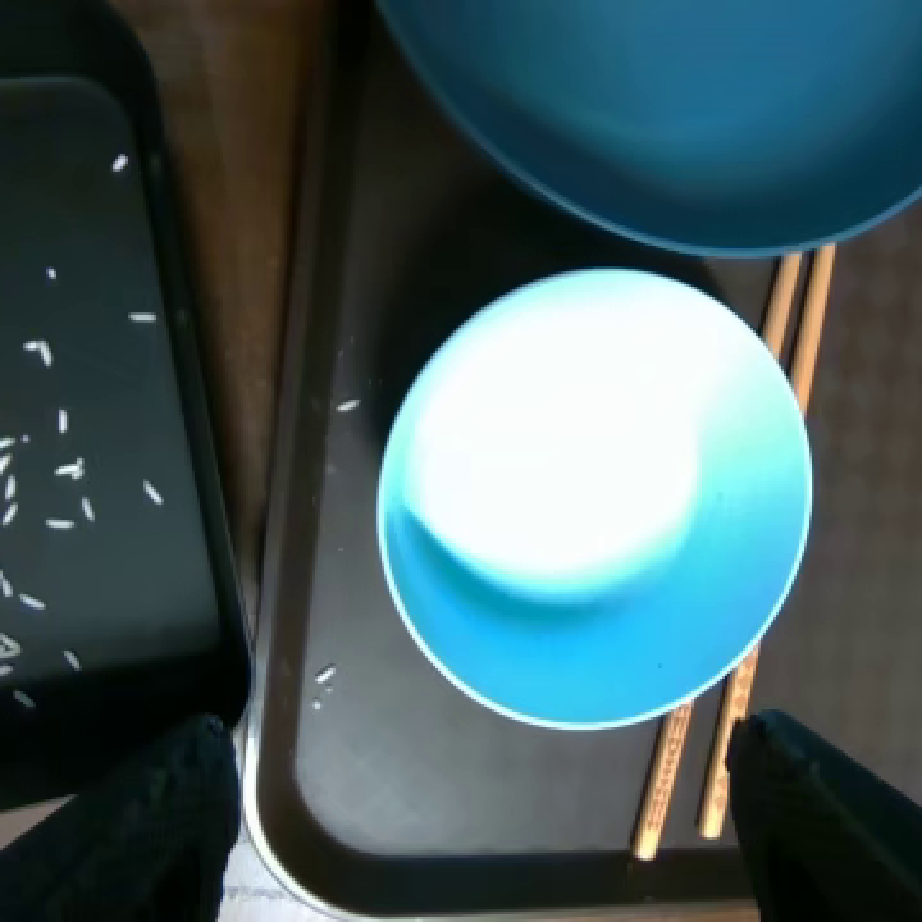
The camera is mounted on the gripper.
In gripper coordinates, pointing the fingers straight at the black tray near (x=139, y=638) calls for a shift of 0.095 m to the left and 0.075 m down.
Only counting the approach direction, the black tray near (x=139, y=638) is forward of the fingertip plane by 0.117 m.
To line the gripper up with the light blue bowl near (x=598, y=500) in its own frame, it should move 0.038 m to the right and 0.054 m down.
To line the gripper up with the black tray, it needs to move 0.095 m to the left.
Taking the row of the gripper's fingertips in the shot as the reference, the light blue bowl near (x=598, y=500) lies above it.
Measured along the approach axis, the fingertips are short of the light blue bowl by 0.159 m.
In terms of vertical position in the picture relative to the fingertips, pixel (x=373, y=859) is further down.
